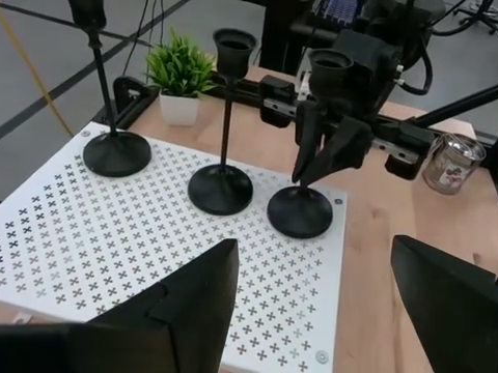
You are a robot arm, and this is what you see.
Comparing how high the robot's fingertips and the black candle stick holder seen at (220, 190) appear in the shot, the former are lower.
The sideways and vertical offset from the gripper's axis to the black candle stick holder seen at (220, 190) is 7.3 cm to the left and 6.1 cm down.
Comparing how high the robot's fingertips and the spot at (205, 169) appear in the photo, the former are lower.
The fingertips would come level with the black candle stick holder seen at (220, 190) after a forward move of 22.4 cm.
